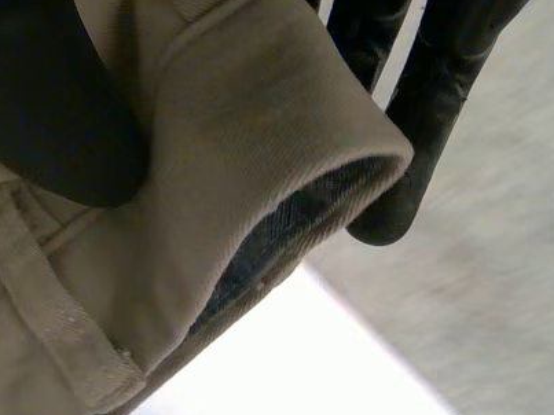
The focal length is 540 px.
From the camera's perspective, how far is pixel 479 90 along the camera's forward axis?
0.64 metres

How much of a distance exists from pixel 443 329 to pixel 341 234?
0.17 metres

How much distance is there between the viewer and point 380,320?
73.2cm

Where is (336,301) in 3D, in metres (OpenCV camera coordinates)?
(0.077, 0.125, 0.730)

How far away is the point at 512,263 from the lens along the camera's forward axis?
0.66 metres

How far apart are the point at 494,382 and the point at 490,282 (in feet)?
0.43

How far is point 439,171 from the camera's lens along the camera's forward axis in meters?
0.67

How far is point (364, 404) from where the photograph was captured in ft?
2.00

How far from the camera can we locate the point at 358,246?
72.7 centimetres

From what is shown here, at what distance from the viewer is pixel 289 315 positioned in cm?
63.4

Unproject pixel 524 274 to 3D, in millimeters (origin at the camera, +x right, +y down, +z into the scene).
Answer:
(284, 78, 658)

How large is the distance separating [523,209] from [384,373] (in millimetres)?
250

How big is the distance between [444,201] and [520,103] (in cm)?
13.3

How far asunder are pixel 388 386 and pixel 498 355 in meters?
0.14

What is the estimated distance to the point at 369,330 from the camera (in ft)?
2.40

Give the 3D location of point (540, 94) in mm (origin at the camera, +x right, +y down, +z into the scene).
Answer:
(280, -121, 619)

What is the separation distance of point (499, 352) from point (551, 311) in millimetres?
78

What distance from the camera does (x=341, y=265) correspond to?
737mm
